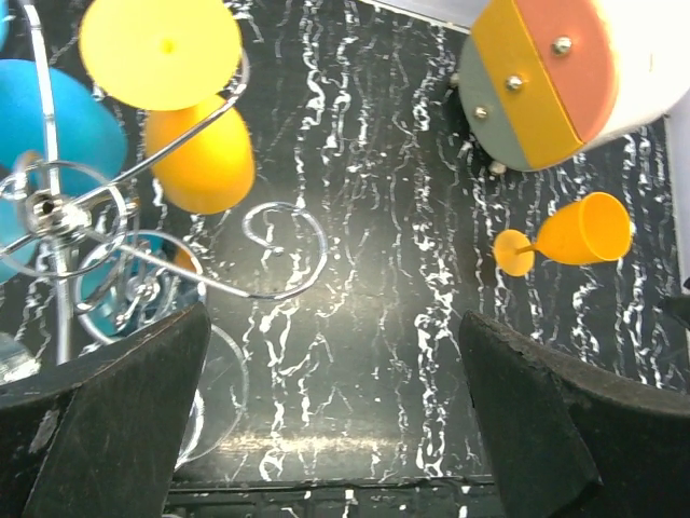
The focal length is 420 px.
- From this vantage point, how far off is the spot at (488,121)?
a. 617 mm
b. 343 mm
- a.
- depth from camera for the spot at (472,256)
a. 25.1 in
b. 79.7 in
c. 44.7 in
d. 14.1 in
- a.
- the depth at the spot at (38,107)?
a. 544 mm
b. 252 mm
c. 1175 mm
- b.
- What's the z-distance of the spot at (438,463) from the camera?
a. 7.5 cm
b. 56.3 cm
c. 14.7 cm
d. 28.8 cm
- b.
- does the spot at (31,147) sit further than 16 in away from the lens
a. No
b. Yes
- a.
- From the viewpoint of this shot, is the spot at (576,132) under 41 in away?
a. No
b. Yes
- b.
